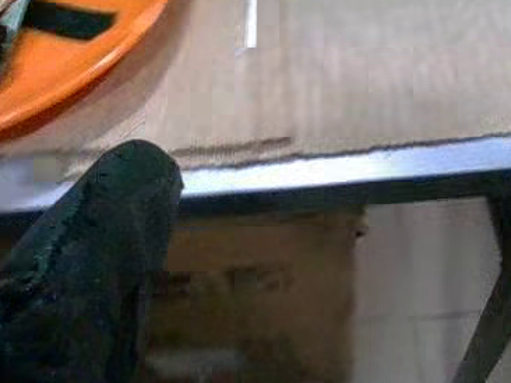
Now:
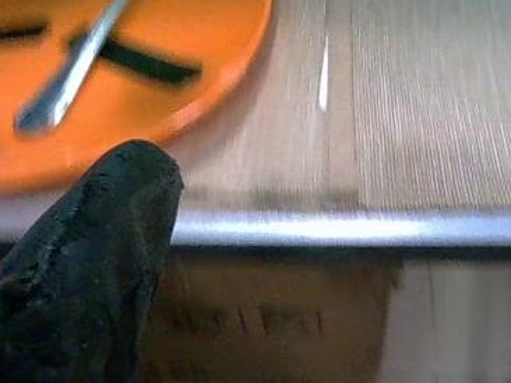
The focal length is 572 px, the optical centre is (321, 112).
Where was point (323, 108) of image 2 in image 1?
[252, 49]
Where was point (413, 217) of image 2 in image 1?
[356, 158]
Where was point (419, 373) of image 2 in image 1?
[394, 315]
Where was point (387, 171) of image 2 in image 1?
[324, 111]
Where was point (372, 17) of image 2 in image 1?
out of view
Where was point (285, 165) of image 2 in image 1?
[213, 115]
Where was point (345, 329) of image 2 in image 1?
[313, 280]
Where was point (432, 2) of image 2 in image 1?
out of view
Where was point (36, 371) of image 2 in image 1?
on the gripper
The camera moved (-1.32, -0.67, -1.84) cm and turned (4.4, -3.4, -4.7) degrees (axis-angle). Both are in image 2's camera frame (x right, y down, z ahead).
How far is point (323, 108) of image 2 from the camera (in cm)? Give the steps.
Same point in image 1: (252, 49)
Lens distortion: small
With the camera's turn undone = (252, 49) rotated by (-4.4, 3.4, 4.7) degrees = (290, 89)
Parallax in x = 290 − 323 = -33 px
Pixels from centre = 290 − 321 = -31 px
Depth = (focal length × move right − pixels from centre × move ahead) ÷ parallax = (572 × (-1.32) − (-31) × (-1.84)) ÷ (-33) = (-755.04 − 57.04) ÷ (-33) = -812.08 ÷ (-33) = 24.6 cm
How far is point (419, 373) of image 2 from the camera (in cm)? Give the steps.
Same point in image 1: (394, 315)
Lens distortion: small
With the camera's turn undone = (394, 315) rotated by (-4.4, 3.4, 4.7) degrees = (412, 375)
Parallax in x = 412 − 419 = -7 px, too small to triangulate
Depth ≈ 81.9 cm
